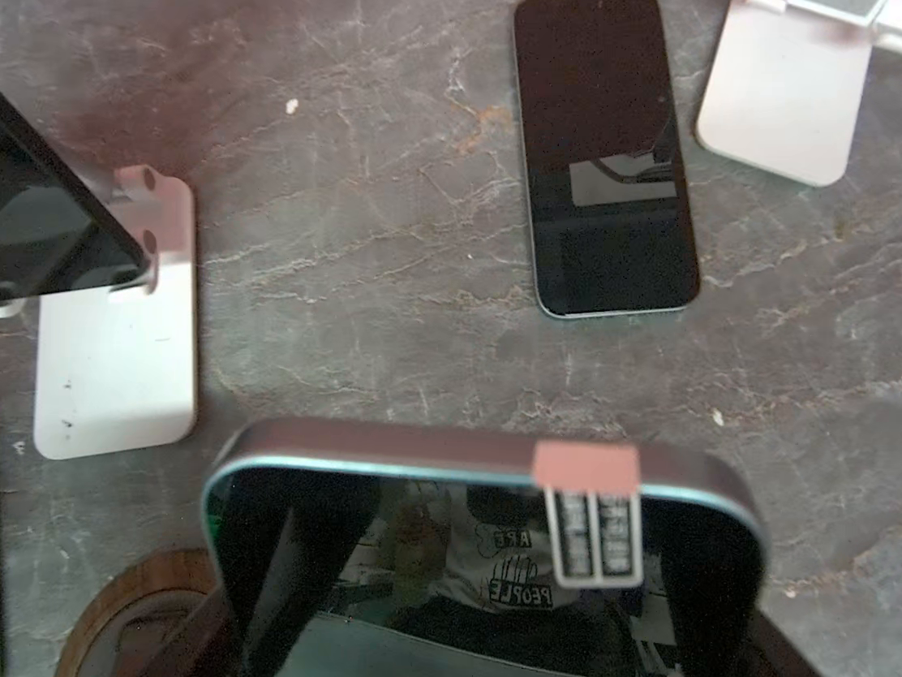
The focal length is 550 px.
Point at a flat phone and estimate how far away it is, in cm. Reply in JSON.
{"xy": [606, 149], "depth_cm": 24.4}
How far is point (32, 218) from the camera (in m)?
0.172
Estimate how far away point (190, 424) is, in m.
0.224
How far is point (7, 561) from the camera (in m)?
0.221
